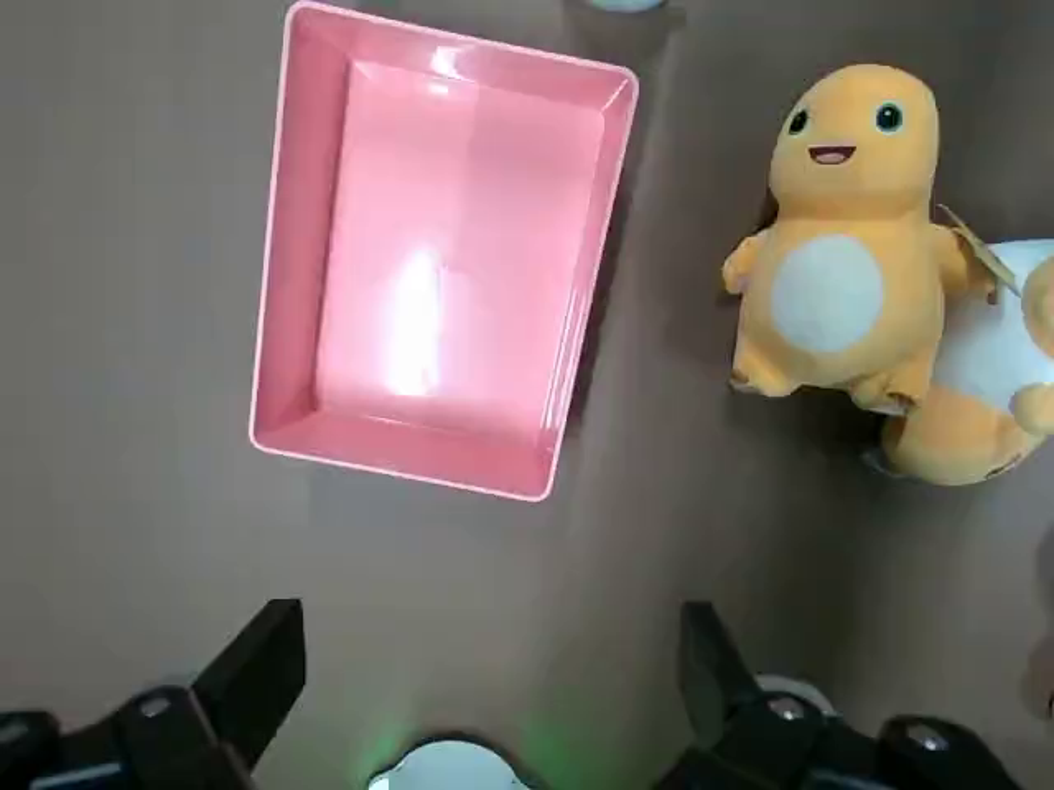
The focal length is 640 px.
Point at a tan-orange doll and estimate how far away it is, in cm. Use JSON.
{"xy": [844, 283], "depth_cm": 44.4}
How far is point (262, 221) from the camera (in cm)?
55.2
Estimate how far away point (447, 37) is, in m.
0.425
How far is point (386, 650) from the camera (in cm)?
65.7
